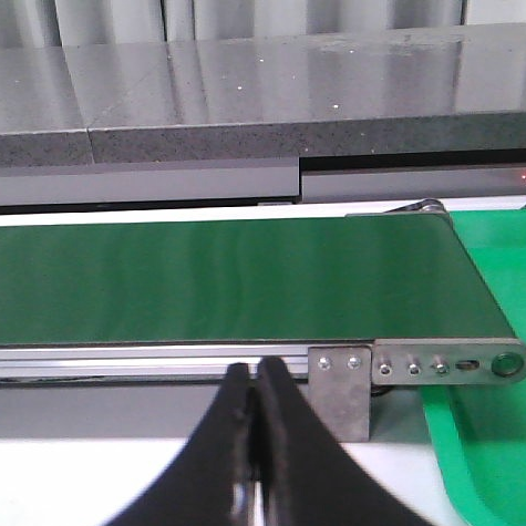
Do we move right or left to line up with the green tray at column 522, row 449?

right

Please estimate how far the green tray at column 522, row 449 lies ahead of the gripper tips along its pointing axis. Report lengths in centimetres. Leave out the unit.

14.9

For pointing straight at the green tray at column 522, row 449, is the needed shift up or down in the camera frame?

down

